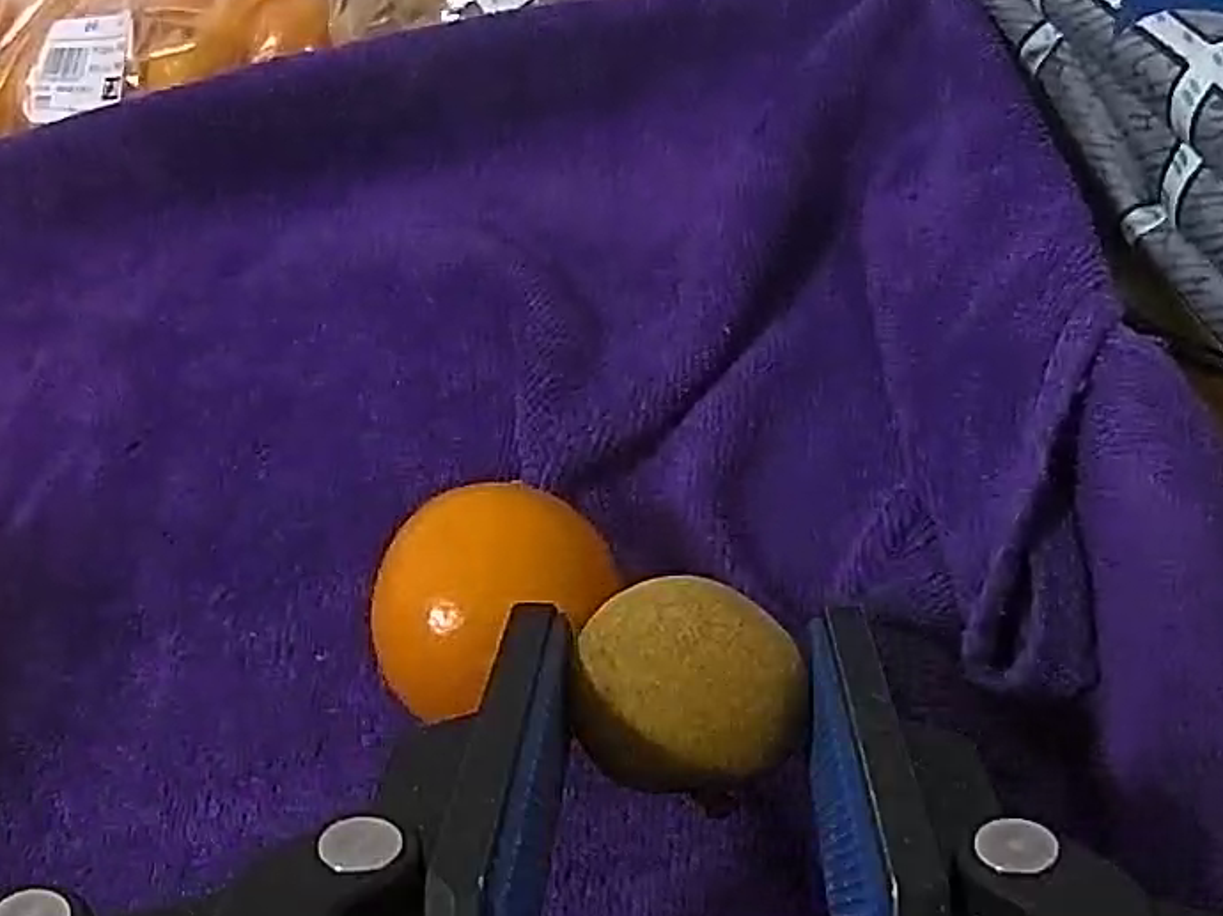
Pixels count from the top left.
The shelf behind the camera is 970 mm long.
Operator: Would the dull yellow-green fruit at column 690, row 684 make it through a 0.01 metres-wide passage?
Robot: No.
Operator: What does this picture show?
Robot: A black gripper with blue pads is around a dull yellow-green fruit, next to a shiny orange round object on purple fabric.
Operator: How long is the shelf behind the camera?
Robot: 970 mm
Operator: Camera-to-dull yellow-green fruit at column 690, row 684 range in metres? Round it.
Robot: 0.10 metres from the camera.
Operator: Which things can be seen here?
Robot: Orange round object, yellow-green fruit, gripper jaws, purple cloth, clear plastic packaging with a label, grey patterned fabric
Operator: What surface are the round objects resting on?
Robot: A rumpled purple cloth
